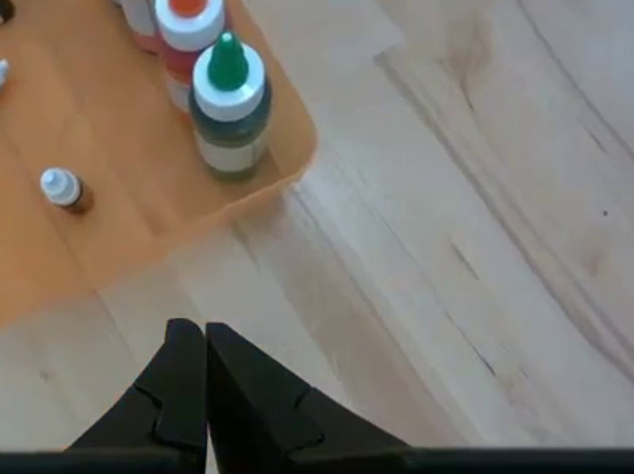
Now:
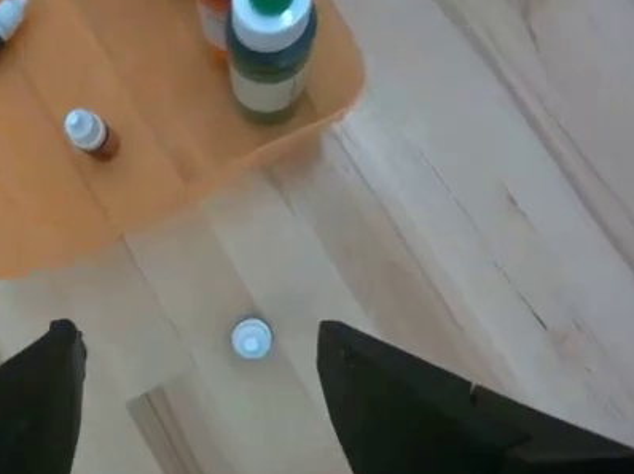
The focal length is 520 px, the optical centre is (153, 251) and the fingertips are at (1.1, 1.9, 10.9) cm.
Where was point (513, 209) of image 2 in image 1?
[461, 263]
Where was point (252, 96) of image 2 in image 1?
[216, 158]
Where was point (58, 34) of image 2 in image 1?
[37, 95]
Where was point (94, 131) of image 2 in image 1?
[69, 188]
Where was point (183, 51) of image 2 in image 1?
[155, 112]
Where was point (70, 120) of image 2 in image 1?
[46, 178]
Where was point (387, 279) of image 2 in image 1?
[347, 326]
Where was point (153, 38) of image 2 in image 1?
[126, 101]
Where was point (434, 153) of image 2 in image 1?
[387, 210]
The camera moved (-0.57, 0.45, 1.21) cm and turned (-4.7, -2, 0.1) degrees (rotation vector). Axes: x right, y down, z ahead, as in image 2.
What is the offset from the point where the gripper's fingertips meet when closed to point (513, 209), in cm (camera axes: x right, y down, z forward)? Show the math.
Same point in image 1: (461, 263)
Lens distortion: small, but there's too little parallax to triangulate reliably
Depth by eye ≈ 24.8 cm
Right of the camera ≈ 17.4 cm
Down from the camera ≈ -2.1 cm
From the fingertips = (right, down, depth) − fingertips = (17.4, -2.1, 24.8) − (1.1, 1.9, 10.9) = (16.3, -4.0, 13.9) cm
Between the fingers? no
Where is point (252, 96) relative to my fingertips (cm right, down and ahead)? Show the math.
Same point in image 1: (216, 158)
Lens distortion: small
Without the rotation = (216, 158) rotated by (4.7, 2, -0.1) degrees = (236, 113)
Parallax in y = 113 − 96 = 17 px
Pixels from centre = 113 − 251 = -138 px
Depth = (focal length × move down − pixels from centre × move ahead) ÷ parallax = (520 × 0.45 − (-138) × 1.21) ÷ 17 = (234 − (-166.98)) ÷ 17 = 400.98 ÷ 17 = 23.6 cm
Right of the camera = (x − centre x) × depth ÷ focal length = (252 − 153) × 23.6 ÷ 520 = 4.5 cm
Down from the camera = (y − centre y) × depth ÷ focal length = (96 − 251) × 23.6 ÷ 520 = -7.0 cm
From the fingertips = (right, down, depth) − fingertips = (4.5, -7.0, 23.6) − (1.1, 1.9, 10.9) = (3.4, -8.9, 12.7) cm
Between the fingers? no
